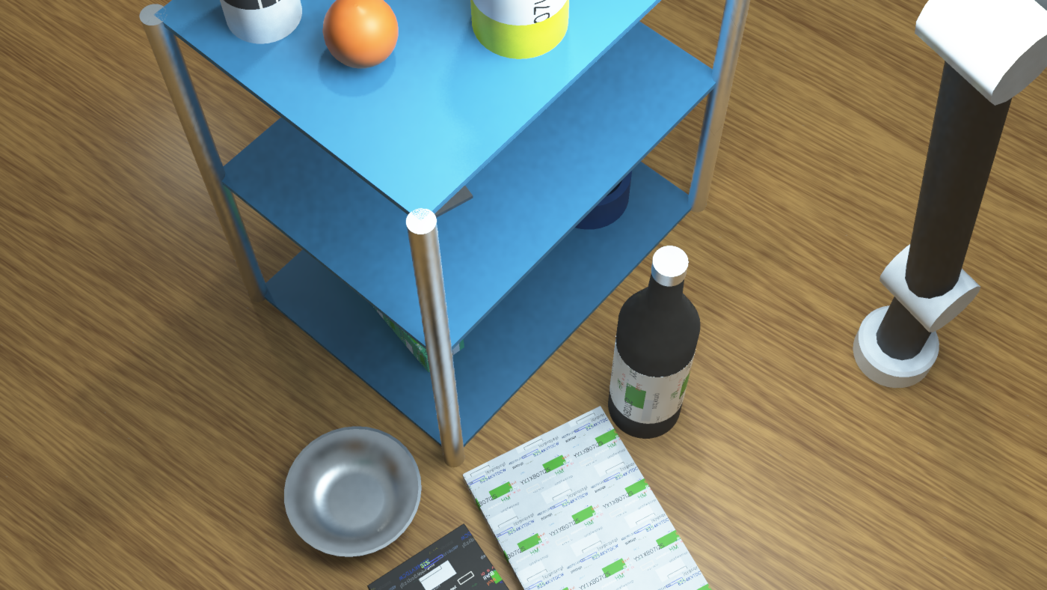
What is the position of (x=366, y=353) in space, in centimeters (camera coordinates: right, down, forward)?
(-16.7, 6.2, 142.0)

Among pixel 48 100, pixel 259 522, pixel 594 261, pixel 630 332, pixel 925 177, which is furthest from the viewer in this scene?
pixel 48 100

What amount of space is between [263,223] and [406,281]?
363 millimetres

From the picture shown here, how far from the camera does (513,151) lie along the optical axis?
4.158 ft

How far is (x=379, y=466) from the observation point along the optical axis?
4.459ft

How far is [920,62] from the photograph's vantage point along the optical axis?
1607 millimetres

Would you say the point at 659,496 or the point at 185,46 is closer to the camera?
the point at 659,496

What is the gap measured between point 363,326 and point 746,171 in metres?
0.47

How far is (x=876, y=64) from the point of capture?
5.270 ft

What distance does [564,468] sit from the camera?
4.414ft

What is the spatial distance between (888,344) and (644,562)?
337mm

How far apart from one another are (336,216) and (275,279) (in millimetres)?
256

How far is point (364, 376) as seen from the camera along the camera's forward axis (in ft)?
4.62

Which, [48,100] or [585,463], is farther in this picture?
[48,100]

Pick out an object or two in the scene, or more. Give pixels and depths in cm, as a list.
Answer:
- bowl (352, 491): 134.9 cm
- ball (360, 32): 98.5 cm

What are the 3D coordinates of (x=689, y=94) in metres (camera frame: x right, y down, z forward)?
(0.161, -0.194, 1.298)

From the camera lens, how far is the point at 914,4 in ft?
5.41

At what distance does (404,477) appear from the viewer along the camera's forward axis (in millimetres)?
1345
